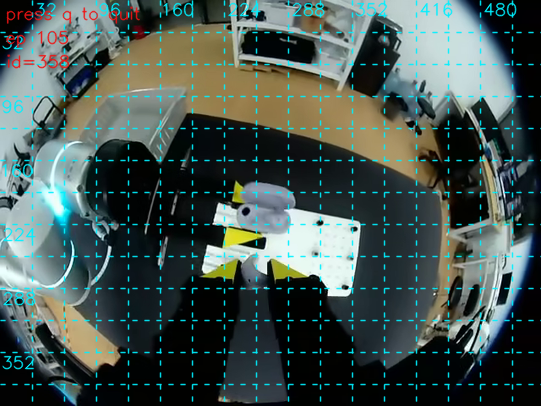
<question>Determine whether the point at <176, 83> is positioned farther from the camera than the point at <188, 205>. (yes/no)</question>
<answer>yes</answer>
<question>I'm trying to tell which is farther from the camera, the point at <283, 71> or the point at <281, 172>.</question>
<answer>the point at <283, 71></answer>
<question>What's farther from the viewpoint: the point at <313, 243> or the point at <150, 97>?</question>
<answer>the point at <150, 97></answer>
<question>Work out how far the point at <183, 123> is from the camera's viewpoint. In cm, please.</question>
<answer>approx. 40.7 cm</answer>
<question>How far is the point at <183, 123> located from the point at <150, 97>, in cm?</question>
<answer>approx. 14.8 cm</answer>
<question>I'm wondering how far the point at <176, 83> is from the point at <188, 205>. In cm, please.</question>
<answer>approx. 184.1 cm</answer>
